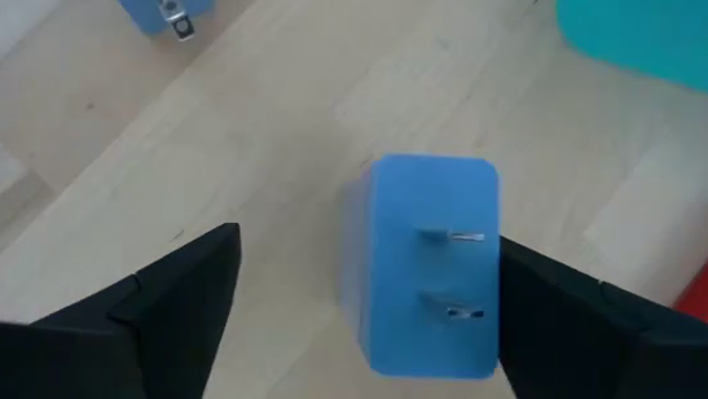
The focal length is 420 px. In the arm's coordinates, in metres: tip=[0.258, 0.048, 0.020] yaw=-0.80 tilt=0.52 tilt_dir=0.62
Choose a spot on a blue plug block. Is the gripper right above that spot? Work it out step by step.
Blue plug block: at (427, 266)
Going straight down, the gripper lands at: (350, 243)
Error right in the picture ≈ 0.012 m
Error up in the picture ≈ -0.005 m
Picture right, in the arm's axes = (cos(yaw), sin(yaw)) = (cos(-0.80), sin(-0.80)) = (0.697, -0.717)
Picture up, in the arm's axes = (-sin(yaw), cos(yaw)) = (0.717, 0.697)
Move = error right · picture right + error up · picture up = 0.012 · (0.697, -0.717) + (-0.005) · (0.717, 0.697) = (0.005, -0.012) m
New position = tip + move = (0.258, 0.048) + (0.005, -0.012) = (0.263, 0.036) m
Distance to move = √(0.005² + (-0.012)²) = 0.013 m
Lined up (within 0.02 m)? 0.013 < 0.02, so yes
